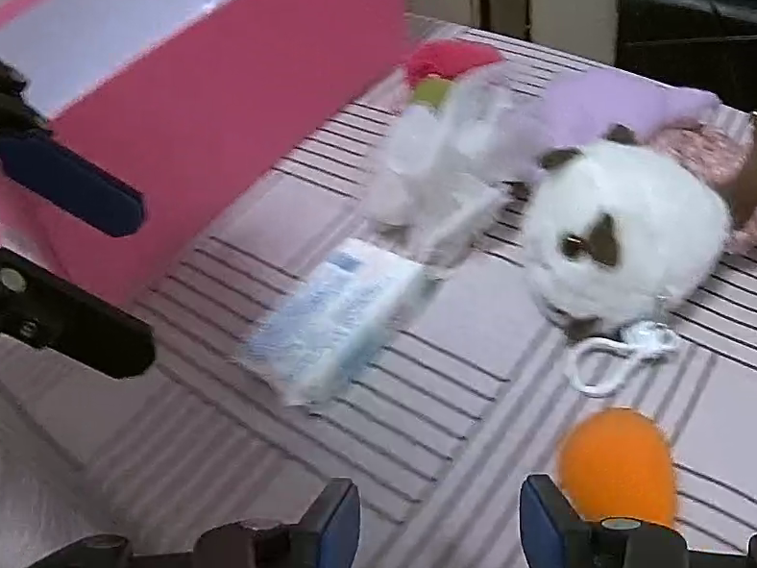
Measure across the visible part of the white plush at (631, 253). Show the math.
Actual size ≈ 7.3 cm
Edges: (539, 184), (687, 295)
Size in the image = √((687 − 539)² + (295 − 184)²) = 185 px
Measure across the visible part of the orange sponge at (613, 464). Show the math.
Actual size ≈ 3.9 cm
Edges: (557, 462), (673, 468)
Size in the image = √((673 − 557)² + (468 − 462)²) = 116 px
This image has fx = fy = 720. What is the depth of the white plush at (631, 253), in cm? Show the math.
Depth = focal length × actual size / size in the image = 720 × 7.3 / 185 = 28.4 cm
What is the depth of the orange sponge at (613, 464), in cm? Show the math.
Depth = focal length × actual size / size in the image = 720 × 3.9 / 116 = 24.2 cm
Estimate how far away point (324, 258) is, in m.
0.345
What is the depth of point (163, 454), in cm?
27.9
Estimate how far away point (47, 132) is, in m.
0.200
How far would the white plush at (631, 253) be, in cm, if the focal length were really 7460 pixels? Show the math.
Depth = focal length × actual size / size in the image = 7460 × 7.3 / 185 = 294.4 cm
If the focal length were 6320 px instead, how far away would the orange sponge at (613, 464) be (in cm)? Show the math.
Depth = focal length × actual size / size in the image = 6320 × 3.9 / 116 = 212.5 cm
